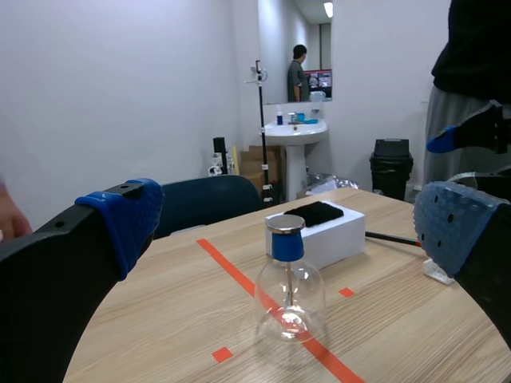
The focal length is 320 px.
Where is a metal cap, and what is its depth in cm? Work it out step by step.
Pixel: (286, 223)
Edge pixels: (267, 224), (304, 224)
Size in the image = 304 - 267 = 37 px
Physical size ≈ 4.5 cm
Distance = focal length × physical size / size in the image = 320 × 4.5 / 37 = 38.9 cm
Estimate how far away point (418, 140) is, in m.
2.584
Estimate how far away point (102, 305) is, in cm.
49.5
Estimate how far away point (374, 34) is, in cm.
240.3
